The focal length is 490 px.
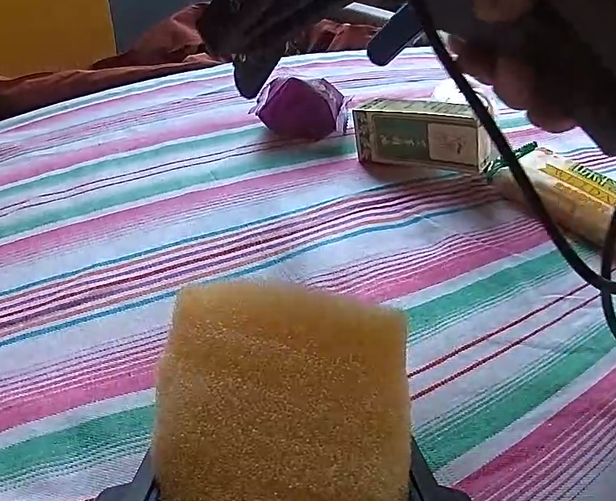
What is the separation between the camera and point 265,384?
9.6 centimetres

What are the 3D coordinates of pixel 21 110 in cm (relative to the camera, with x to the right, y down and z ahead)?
(-24.3, -12.9, 35.9)

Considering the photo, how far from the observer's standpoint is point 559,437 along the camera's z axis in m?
0.127

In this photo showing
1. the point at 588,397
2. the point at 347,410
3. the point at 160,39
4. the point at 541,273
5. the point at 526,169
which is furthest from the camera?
the point at 160,39

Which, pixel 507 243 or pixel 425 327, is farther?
pixel 507 243

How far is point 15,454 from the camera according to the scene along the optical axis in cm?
11.4

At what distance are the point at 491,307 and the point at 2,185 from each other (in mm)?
266

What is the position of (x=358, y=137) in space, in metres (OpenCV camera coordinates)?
(0.028, -0.063, 0.267)

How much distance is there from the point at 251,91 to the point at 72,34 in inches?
28.43

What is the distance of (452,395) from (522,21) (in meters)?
0.118

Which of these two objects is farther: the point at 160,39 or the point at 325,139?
the point at 160,39

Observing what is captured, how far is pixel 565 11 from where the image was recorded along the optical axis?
0.370 ft

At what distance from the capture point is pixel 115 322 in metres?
0.161

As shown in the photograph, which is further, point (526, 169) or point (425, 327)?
point (526, 169)

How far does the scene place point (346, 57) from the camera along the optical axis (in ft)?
1.500

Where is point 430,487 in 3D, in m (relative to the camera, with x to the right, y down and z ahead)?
(0.025, 0.046, 0.087)

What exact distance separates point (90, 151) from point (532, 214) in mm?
258

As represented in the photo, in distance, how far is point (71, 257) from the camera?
0.630ft

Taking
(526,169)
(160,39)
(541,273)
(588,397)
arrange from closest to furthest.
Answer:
(588,397)
(541,273)
(526,169)
(160,39)

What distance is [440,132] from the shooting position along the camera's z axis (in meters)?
0.238

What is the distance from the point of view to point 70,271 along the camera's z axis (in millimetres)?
184

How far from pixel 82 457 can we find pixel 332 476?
75 mm

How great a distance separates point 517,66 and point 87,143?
259mm
